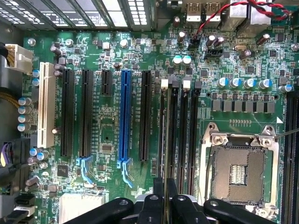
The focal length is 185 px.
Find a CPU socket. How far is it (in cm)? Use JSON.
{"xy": [240, 173], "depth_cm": 18.4}
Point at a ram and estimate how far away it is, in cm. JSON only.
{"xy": [163, 140], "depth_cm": 18.8}
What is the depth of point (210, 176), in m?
0.186
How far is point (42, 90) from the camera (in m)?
0.182
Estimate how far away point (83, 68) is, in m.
0.194
